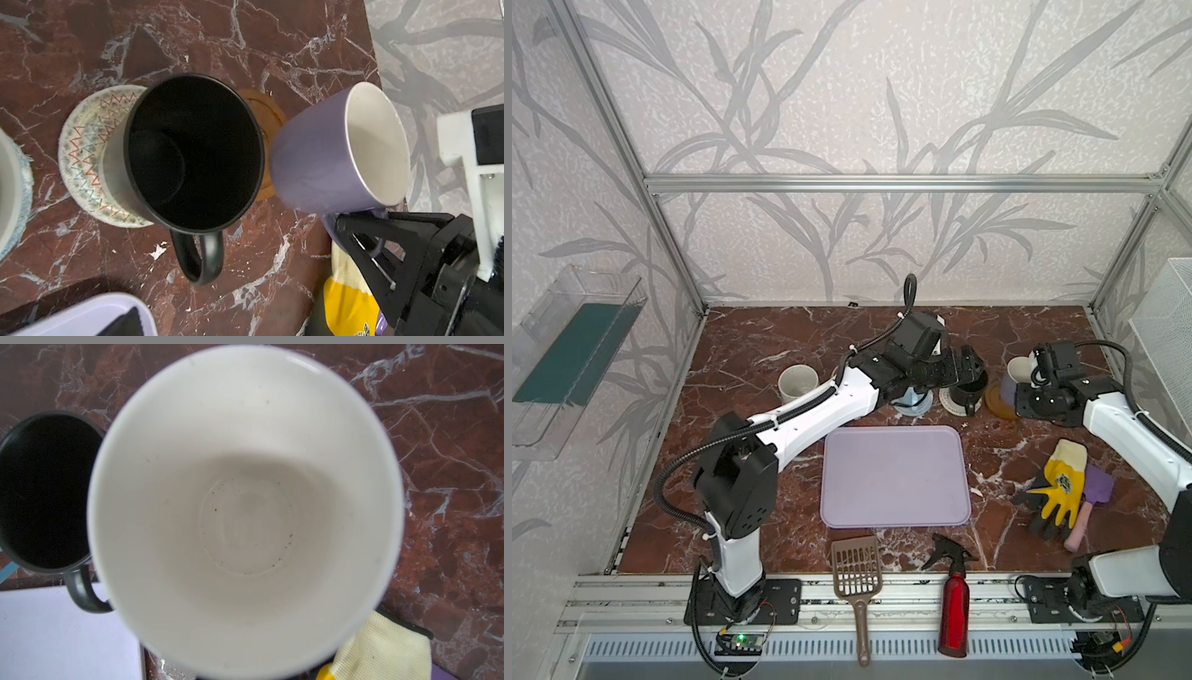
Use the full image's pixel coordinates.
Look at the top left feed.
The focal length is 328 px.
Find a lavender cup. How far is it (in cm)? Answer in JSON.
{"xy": [319, 163], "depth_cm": 22.9}
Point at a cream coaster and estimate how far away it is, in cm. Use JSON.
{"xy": [87, 153], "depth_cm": 24.1}
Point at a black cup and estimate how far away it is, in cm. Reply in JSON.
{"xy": [192, 153], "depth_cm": 27.3}
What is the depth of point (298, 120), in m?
0.261
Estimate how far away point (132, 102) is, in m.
0.267
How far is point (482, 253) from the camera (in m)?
0.186
